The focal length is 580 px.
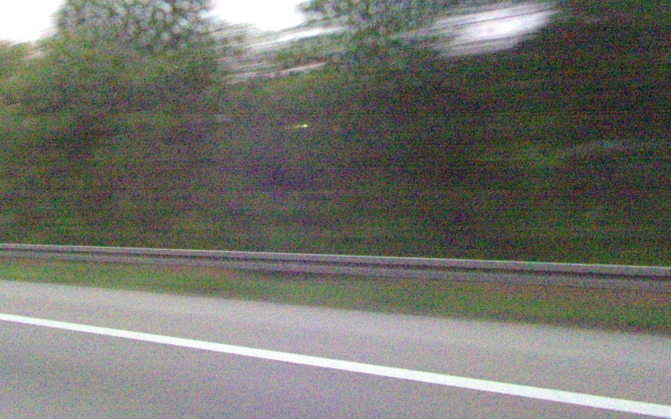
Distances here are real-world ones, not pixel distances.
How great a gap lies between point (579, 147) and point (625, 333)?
19.1ft

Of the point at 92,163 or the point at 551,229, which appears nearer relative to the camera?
the point at 551,229

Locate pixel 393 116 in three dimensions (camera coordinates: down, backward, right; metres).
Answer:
(-2.11, -13.94, 1.35)

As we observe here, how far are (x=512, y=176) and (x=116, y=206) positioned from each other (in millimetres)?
11555

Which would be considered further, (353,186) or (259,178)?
(259,178)

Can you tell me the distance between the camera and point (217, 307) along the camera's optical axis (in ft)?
30.0

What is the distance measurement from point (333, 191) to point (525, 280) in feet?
23.4

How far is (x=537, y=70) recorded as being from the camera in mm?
12307

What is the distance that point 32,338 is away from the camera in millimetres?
6834

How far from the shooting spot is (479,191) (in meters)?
13.0

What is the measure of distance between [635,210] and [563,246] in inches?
55.5

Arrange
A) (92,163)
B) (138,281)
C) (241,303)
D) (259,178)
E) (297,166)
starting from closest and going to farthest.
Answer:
1. (241,303)
2. (138,281)
3. (297,166)
4. (259,178)
5. (92,163)

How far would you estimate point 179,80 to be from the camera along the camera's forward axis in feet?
54.9

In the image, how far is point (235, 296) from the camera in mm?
10143

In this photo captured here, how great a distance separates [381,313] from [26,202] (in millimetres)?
15602

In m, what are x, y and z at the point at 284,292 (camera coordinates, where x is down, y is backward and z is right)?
(1.37, -9.94, -0.88)

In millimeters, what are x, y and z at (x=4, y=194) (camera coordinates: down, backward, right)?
(-510, -19941, -11968)

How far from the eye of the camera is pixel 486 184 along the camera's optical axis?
1530cm

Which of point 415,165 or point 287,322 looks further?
point 415,165

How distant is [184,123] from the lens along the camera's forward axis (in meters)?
16.6

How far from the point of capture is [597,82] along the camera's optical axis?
1229cm

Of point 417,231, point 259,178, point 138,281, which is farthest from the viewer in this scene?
point 259,178

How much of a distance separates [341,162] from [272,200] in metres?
1.95
